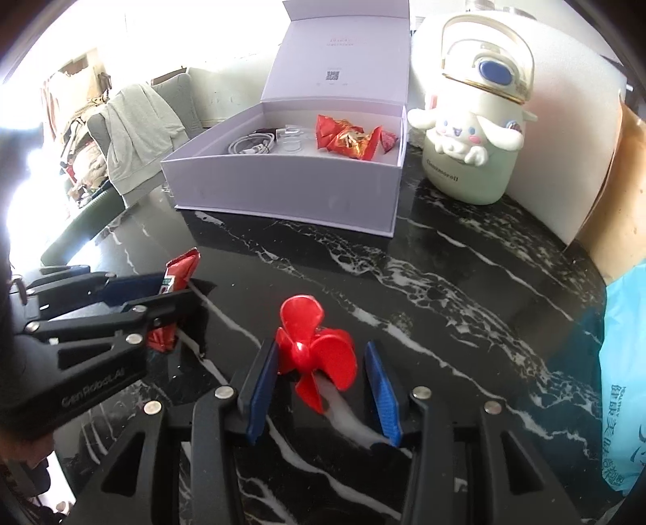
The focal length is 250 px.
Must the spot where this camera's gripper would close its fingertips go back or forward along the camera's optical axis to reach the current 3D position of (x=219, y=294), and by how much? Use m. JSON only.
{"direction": "forward", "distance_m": 0.030}

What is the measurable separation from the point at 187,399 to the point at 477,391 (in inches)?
6.45

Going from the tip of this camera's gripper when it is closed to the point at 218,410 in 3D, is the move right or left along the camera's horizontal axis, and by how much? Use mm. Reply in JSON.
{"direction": "left", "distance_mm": 33}

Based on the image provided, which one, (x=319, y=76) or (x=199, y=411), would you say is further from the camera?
(x=319, y=76)

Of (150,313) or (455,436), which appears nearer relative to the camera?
(455,436)

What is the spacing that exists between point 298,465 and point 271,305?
95 mm

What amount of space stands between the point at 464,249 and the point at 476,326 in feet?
0.225

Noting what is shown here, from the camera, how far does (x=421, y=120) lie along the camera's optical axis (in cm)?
16.6

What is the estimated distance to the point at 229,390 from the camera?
0.076 metres

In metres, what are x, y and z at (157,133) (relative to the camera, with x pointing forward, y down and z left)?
(0.631, -0.521, 0.587)

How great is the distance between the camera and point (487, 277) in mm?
156

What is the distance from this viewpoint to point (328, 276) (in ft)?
0.539

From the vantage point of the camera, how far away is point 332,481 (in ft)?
0.289

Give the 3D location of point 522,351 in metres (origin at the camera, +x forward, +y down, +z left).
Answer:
(0.118, 0.047, -0.132)

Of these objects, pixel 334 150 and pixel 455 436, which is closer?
pixel 455 436

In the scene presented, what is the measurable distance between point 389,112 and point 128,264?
0.369 m

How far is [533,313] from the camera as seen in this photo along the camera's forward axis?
133 millimetres

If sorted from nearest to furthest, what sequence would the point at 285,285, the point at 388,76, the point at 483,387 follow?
the point at 483,387
the point at 285,285
the point at 388,76

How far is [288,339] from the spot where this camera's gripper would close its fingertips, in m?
0.024

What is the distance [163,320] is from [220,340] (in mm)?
37

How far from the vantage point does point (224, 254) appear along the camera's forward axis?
18.4 centimetres

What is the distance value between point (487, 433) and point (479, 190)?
0.209m

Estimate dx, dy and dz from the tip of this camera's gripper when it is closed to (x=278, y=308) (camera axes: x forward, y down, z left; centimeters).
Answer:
(2.2, -1.9, 2.7)

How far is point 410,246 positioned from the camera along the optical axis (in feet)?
0.583

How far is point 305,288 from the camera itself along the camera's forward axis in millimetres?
159

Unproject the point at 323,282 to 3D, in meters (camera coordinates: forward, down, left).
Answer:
(0.162, 0.002, -0.002)

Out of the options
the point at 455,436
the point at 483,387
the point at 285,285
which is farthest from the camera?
the point at 285,285
